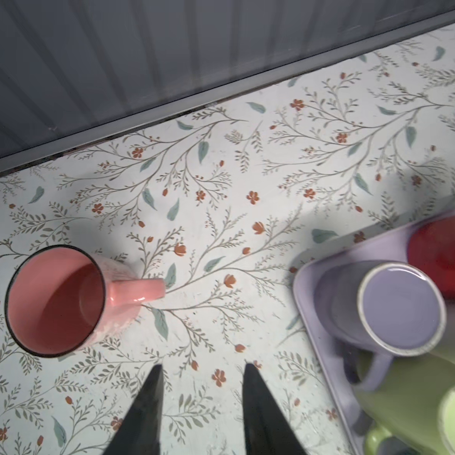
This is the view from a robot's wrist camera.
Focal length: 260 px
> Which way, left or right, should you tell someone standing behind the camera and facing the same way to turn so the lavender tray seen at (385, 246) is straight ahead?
right
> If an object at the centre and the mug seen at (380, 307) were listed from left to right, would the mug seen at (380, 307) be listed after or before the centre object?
after
